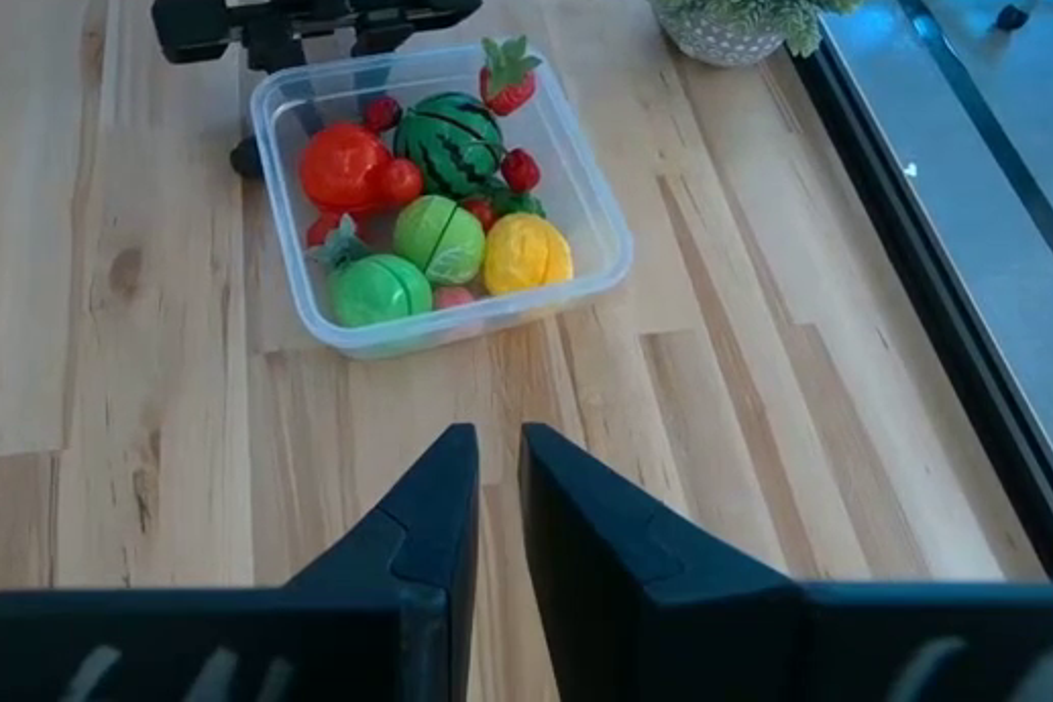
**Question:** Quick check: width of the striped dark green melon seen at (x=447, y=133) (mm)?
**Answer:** 53 mm

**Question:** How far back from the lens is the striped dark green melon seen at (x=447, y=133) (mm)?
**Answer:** 379 mm

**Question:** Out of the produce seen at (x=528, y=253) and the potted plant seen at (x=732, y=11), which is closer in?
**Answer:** The produce

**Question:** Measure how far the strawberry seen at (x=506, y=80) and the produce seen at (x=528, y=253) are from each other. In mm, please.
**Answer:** 105 mm

